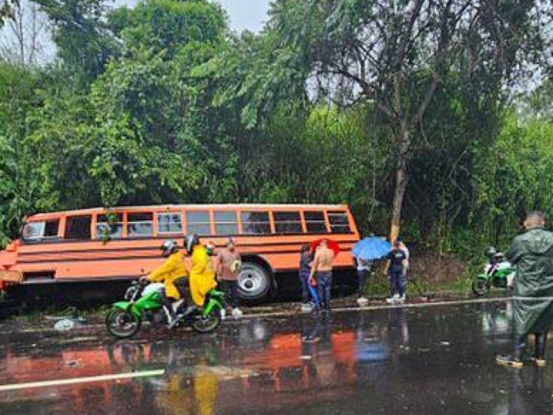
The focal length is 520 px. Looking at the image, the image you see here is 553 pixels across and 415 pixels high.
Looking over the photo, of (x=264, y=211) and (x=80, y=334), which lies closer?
(x=80, y=334)

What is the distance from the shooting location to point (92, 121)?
40.0 feet

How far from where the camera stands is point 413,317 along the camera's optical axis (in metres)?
9.64

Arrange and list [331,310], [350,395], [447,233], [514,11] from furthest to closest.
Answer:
[447,233]
[514,11]
[331,310]
[350,395]

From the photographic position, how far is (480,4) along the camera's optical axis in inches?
516

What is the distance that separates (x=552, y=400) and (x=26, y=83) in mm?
15666

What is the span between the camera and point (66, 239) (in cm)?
1031

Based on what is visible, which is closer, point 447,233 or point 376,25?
point 376,25

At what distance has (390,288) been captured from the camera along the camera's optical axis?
13295 mm

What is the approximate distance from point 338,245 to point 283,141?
4.63 metres

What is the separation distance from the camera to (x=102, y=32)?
52.8 ft

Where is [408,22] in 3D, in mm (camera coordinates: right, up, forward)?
(3276, 4636, 13325)

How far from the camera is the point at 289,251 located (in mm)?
11785

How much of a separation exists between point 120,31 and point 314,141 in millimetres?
7275

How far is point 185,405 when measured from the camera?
4710 mm

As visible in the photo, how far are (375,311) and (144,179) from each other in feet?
19.0

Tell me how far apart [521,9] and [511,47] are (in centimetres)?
91

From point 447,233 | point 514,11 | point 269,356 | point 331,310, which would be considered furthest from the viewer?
point 447,233

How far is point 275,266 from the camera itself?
459 inches

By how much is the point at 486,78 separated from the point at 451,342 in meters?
8.81

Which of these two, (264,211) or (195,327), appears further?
(264,211)

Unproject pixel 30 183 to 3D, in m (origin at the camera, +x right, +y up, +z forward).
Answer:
(-6.01, 0.59, 12.36)

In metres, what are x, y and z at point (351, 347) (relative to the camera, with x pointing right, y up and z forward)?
(0.99, -1.87, 7.20)
